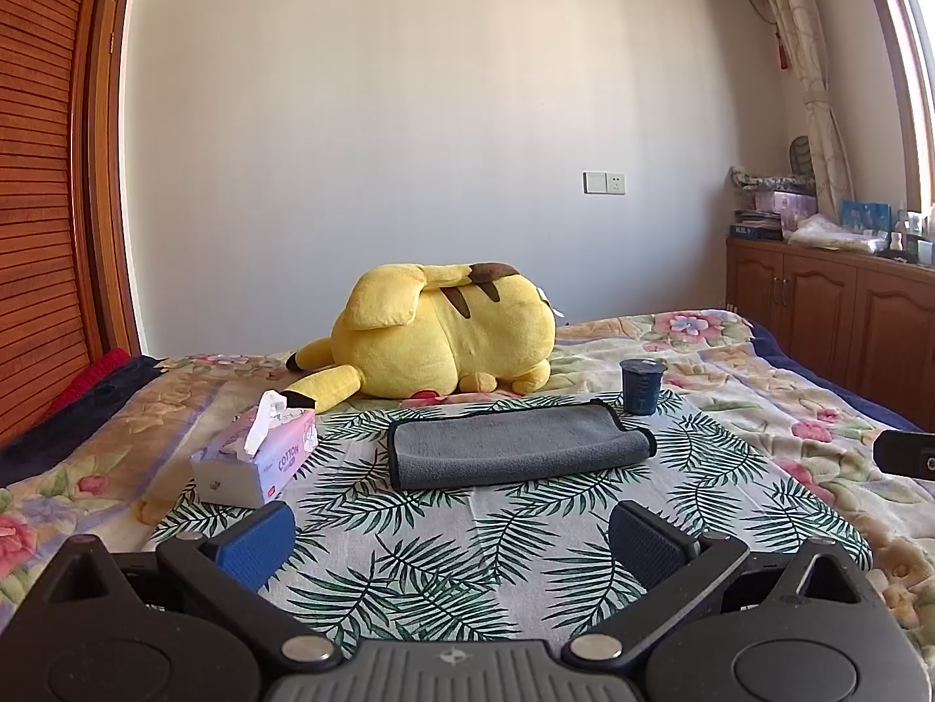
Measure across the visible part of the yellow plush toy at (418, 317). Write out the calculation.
True size ≈ 21.2 cm
Edge pixels: (414, 265), (425, 389)
Size in the image = √((425 − 414)² + (389 − 265)²) = 124 px
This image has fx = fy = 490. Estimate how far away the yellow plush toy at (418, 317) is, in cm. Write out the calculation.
Depth = focal length × true size ÷ size in the image = 490 × 21.2 ÷ 124 = 83.8 cm
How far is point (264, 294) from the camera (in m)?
1.763
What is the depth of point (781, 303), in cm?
152.2
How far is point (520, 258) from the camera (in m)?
1.803
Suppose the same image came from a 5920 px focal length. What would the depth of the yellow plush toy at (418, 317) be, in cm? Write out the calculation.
Depth = focal length × true size ÷ size in the image = 5920 × 21.2 ÷ 124 = 1012.1 cm
